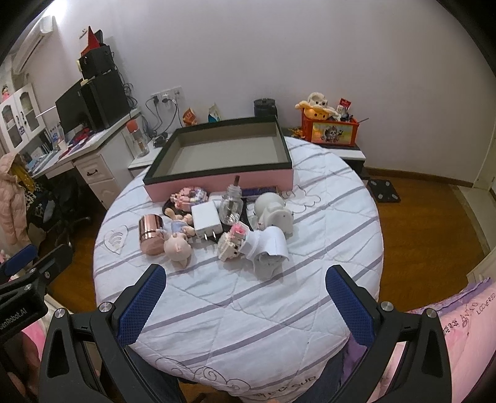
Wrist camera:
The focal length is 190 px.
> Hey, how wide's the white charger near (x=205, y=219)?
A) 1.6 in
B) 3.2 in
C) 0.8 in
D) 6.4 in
A) 1.6 in
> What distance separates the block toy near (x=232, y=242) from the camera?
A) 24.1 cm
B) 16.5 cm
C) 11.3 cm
A) 24.1 cm
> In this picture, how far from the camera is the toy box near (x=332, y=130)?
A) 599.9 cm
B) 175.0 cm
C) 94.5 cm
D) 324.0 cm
C) 94.5 cm
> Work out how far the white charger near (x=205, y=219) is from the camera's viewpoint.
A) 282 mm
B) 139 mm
A) 282 mm
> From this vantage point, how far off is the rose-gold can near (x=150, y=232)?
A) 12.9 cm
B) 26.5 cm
B) 26.5 cm
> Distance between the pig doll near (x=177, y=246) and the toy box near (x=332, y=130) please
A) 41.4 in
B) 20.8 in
A) 41.4 in
